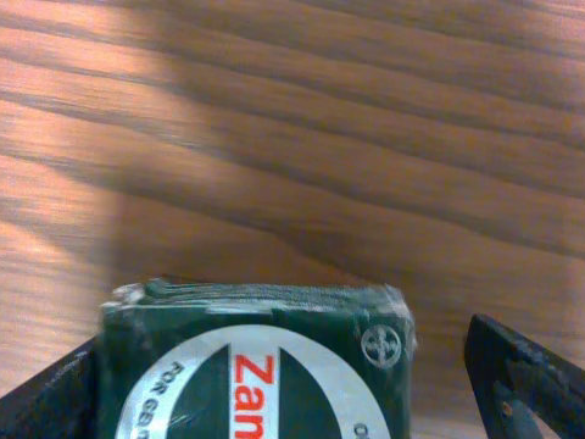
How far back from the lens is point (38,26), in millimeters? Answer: 109 mm
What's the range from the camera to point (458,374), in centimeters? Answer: 10.0 cm
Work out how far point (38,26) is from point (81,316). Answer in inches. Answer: 3.2 in
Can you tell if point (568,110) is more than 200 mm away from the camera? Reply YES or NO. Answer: NO
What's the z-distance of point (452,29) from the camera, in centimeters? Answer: 10.3 cm
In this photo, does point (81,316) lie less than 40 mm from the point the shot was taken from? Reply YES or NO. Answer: NO
